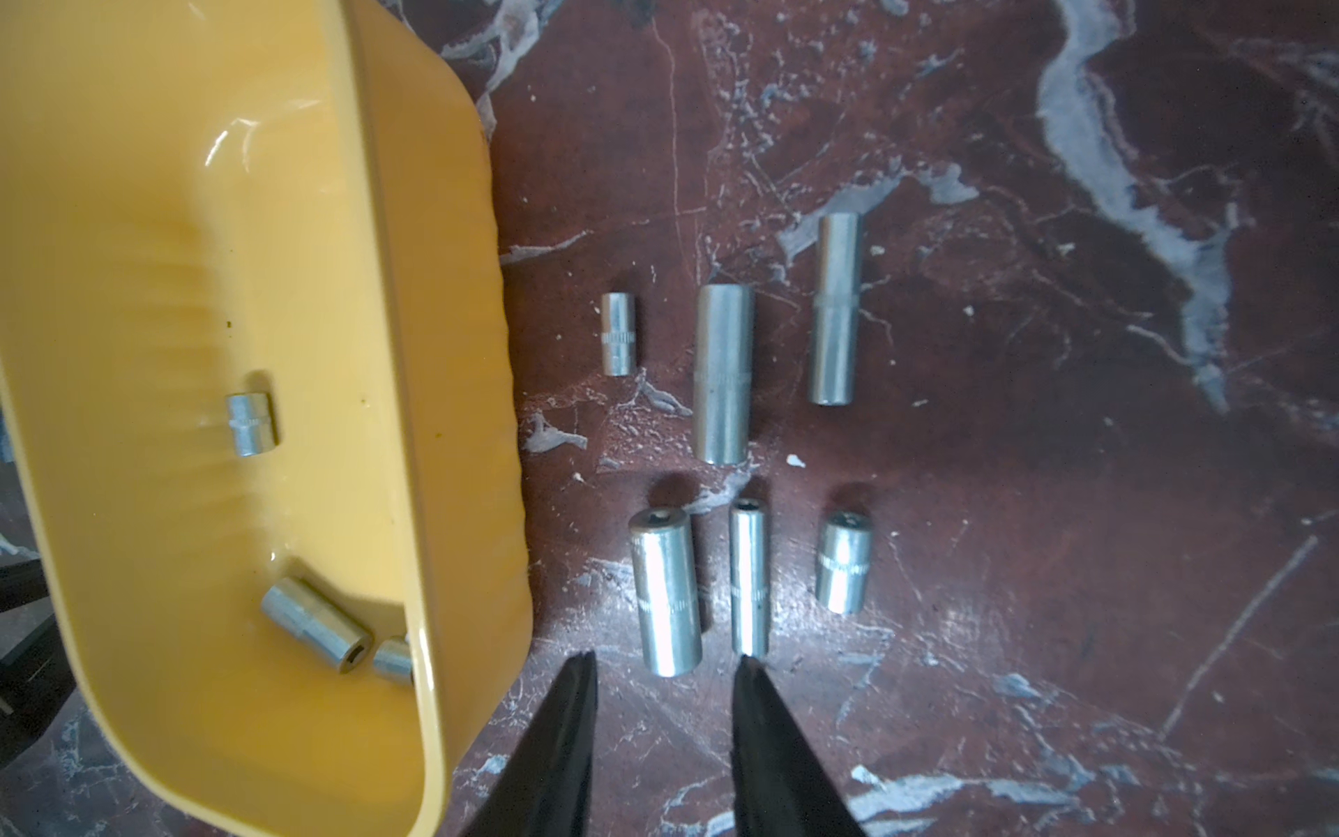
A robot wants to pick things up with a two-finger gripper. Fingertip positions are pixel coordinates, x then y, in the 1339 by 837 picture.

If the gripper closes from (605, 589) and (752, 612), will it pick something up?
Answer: No

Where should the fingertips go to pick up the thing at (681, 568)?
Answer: [[665, 472], [681, 685]]

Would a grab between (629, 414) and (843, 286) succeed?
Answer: No

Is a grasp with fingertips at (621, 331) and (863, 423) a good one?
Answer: No

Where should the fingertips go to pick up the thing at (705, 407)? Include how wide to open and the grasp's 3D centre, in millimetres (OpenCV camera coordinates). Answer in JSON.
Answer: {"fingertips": [[665, 370], [789, 377]], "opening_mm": 38, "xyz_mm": [20, -11, 145]}

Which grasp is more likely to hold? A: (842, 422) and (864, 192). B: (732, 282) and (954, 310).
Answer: A

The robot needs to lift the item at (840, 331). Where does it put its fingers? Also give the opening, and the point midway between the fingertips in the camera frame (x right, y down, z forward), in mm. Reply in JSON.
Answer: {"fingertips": [[780, 309], [894, 312]], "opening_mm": 31, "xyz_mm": [50, -27, 134]}

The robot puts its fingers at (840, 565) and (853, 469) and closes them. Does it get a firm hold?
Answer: No

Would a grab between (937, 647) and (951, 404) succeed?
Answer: No

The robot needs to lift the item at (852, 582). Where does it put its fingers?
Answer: [[824, 659], [841, 436]]

